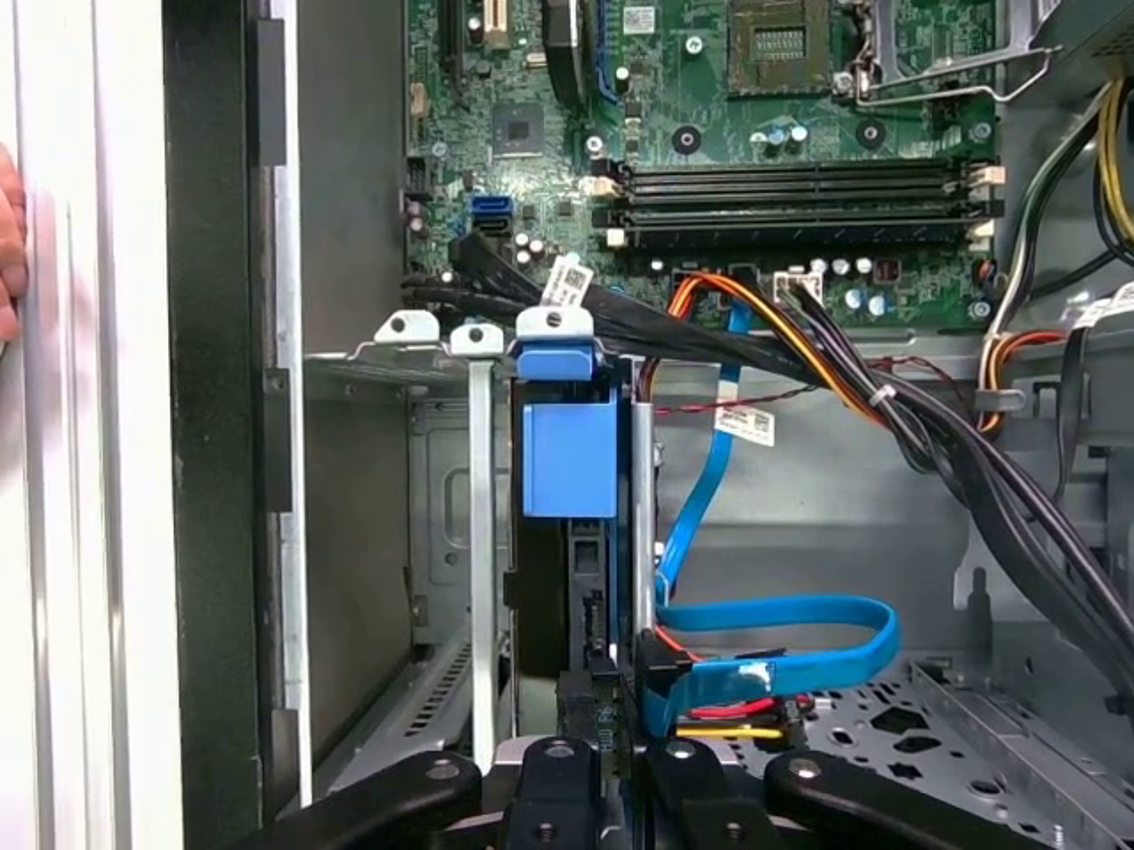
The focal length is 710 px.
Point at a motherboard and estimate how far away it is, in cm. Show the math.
Location: (644, 140)
Endpoints: (408, 165), (996, 165)
Span in pixels = 996 − 408 = 588 px
True span ≈ 24.0 cm
Distance from the camera = focal length × true span / span in pixels = 710 × 24.0 / 588 = 29.0 cm
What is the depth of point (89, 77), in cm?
34.0
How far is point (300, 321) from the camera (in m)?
0.157
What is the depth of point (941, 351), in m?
0.300
